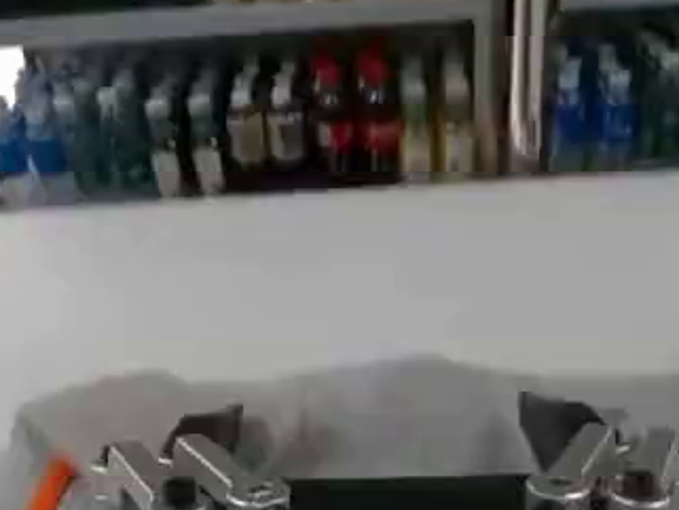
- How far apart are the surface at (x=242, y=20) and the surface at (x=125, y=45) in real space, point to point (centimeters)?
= 38.0
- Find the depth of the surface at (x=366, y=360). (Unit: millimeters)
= 289
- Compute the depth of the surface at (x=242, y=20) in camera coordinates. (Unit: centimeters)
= 109.0
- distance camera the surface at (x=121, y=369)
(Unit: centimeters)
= 30.0
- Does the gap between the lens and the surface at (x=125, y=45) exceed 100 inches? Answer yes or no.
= No.
